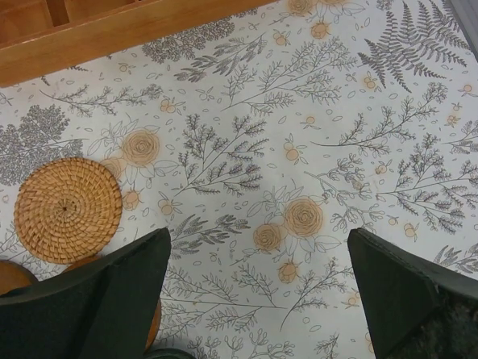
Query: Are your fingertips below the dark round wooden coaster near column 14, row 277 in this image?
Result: Nope.
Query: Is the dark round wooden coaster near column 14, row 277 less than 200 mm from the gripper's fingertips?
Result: Nope.
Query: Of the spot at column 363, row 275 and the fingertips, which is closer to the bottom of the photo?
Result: The spot at column 363, row 275.
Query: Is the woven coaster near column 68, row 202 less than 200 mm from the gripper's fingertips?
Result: Nope.
